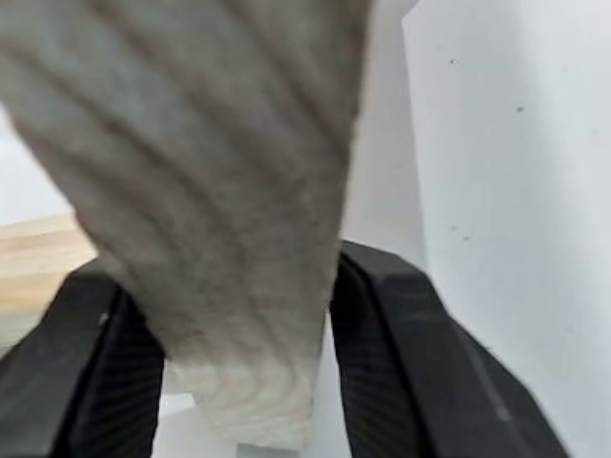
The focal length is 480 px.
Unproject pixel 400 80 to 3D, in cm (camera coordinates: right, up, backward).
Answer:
(4.0, 6.4, -21.1)

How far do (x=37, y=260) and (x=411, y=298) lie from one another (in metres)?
0.12

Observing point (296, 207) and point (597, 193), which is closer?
point (296, 207)

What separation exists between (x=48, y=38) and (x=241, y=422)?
0.315ft

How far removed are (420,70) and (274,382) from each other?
0.543 feet

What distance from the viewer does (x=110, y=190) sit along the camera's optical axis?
5.3 centimetres

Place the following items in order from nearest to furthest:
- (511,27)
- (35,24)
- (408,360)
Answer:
(35,24), (408,360), (511,27)

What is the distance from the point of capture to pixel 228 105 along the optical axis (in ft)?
0.16

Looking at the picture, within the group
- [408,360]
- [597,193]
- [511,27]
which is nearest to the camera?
[408,360]

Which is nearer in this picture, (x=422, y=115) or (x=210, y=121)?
(x=210, y=121)

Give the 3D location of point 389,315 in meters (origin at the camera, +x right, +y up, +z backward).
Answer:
(0.011, -0.011, -0.066)

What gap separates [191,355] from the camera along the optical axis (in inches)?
3.13

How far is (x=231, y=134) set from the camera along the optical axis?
1.99 inches

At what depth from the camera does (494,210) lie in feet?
0.56

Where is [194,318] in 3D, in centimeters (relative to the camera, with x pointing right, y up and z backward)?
(-1.7, -1.3, -7.1)

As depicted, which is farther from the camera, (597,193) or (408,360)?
(597,193)

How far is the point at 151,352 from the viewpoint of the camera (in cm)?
7.3

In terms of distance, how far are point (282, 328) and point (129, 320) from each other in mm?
23

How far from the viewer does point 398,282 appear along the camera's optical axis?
7.2cm

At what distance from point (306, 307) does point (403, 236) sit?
0.346 ft

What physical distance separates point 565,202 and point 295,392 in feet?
0.40

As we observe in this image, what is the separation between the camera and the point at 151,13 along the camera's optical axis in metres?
0.04

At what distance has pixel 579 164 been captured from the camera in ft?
0.59
